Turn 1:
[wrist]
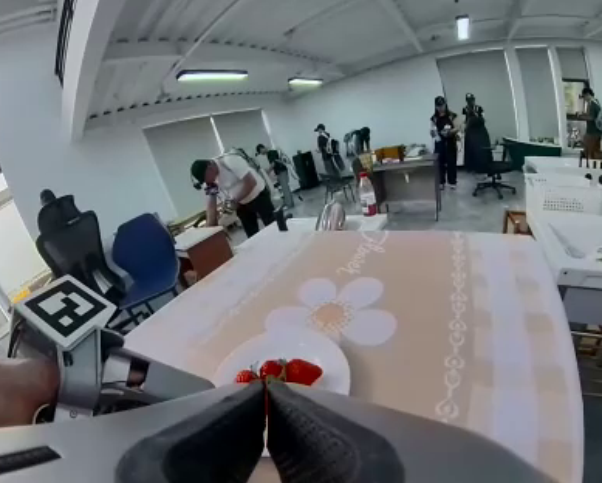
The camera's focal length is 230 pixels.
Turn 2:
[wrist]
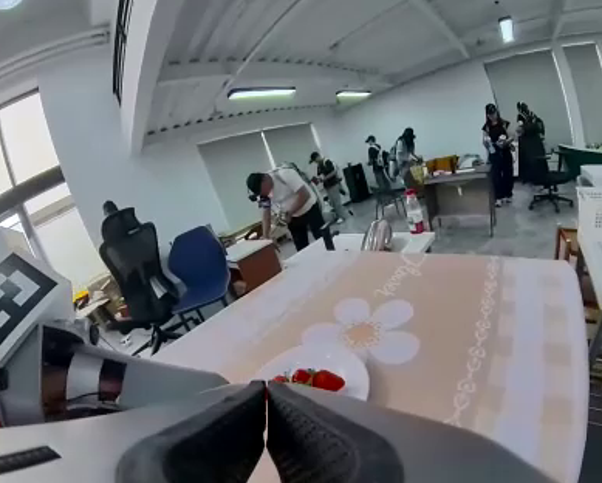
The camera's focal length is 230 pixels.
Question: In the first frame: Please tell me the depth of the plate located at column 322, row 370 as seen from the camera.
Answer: 0.7 feet

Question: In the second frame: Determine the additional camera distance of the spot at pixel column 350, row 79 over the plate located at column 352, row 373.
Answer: 12.1 feet

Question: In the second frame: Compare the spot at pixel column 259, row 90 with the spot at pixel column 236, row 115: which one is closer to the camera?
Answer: the spot at pixel column 259, row 90

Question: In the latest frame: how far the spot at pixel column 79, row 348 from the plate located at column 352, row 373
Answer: 0.9 feet

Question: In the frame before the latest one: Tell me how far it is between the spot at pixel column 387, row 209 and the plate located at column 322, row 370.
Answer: 11.2 feet

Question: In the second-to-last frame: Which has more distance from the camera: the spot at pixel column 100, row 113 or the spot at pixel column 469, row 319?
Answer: the spot at pixel column 100, row 113

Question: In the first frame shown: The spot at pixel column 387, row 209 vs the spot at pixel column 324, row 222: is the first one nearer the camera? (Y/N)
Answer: N

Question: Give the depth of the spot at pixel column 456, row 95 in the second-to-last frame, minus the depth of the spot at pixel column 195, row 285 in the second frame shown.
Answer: 7.5 feet

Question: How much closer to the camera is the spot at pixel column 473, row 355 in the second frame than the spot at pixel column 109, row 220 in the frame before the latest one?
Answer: 9.0 feet

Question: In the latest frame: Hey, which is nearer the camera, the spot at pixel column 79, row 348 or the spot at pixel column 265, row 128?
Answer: the spot at pixel column 79, row 348

